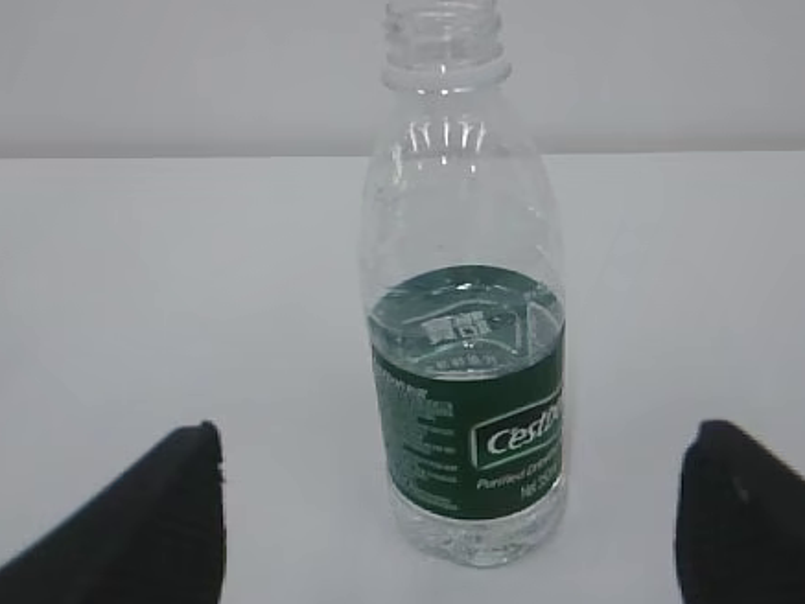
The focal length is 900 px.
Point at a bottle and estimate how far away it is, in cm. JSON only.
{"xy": [461, 242], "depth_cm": 23.9}
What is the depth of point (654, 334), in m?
0.384
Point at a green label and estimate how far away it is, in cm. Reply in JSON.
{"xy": [474, 446], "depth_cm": 25.6}
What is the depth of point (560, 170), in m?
0.518
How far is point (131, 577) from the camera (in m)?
0.086
